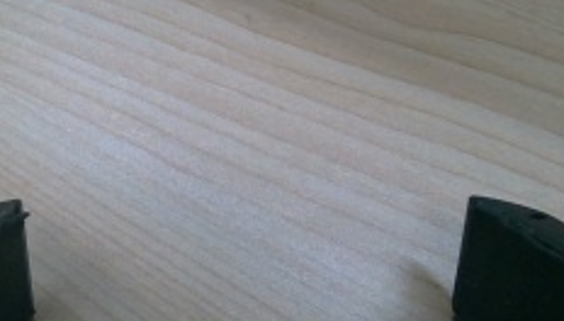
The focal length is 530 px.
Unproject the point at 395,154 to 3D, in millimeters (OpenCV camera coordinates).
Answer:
(25, -1, 125)

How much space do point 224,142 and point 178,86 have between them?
0.02 m

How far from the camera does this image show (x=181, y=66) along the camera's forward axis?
5.14 inches

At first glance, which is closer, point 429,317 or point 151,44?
point 429,317

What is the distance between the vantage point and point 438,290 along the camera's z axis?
11.0 centimetres

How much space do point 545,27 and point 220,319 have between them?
11.7 centimetres

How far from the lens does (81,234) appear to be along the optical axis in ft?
0.34

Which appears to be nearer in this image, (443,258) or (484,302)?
(484,302)

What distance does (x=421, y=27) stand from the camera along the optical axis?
14.8cm

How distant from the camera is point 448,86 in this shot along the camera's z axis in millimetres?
138

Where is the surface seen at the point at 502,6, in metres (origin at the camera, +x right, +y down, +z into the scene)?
(0.058, -0.042, 0.156)

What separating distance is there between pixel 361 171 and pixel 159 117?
0.05 m

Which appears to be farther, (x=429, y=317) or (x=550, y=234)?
(x=429, y=317)

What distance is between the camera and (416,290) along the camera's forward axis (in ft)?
0.36

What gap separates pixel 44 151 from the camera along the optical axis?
113mm

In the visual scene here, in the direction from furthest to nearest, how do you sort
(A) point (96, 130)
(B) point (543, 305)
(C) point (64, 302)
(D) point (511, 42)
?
(D) point (511, 42) → (A) point (96, 130) → (C) point (64, 302) → (B) point (543, 305)

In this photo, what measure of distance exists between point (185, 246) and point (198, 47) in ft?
0.18

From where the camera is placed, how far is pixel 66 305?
96 millimetres

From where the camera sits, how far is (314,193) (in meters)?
0.12

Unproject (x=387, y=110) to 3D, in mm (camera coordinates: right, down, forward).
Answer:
(24, -12, 132)

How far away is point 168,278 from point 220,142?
0.112 ft

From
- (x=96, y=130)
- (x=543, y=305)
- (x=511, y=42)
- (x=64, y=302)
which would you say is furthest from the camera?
(x=511, y=42)
